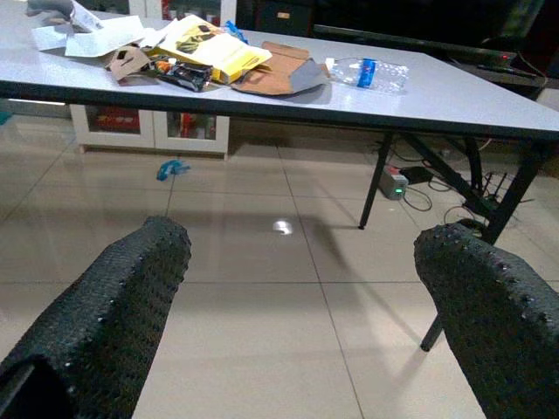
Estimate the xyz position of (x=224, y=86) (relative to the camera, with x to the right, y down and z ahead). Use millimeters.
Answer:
(-84, -184, 546)

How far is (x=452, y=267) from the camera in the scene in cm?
8.6

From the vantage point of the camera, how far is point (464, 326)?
0.082 m

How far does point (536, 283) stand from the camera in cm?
6.8

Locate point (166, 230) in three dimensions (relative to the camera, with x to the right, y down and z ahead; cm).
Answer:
(-2.8, 0.6, 8.8)

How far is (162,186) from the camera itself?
1.512 m

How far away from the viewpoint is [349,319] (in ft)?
3.525

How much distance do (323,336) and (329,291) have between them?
174 mm

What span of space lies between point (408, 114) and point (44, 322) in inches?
22.80

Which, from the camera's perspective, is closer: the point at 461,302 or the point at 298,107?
the point at 461,302

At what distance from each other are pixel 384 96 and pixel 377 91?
3.2 cm

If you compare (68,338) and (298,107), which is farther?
(298,107)

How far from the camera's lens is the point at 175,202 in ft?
4.734

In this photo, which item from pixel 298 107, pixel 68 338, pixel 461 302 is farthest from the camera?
pixel 298 107

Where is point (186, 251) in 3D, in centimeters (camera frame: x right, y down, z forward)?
(-2.6, 1.3, 10.0)

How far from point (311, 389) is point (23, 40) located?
959mm

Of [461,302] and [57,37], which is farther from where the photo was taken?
[57,37]

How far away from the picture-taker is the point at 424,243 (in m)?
0.099

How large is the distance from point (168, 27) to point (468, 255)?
671mm

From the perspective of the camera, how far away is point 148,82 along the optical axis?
20.10 inches

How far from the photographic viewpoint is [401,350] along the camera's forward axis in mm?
1008

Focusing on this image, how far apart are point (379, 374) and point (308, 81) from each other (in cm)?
79.2

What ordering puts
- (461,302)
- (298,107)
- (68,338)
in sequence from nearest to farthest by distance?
(68,338), (461,302), (298,107)
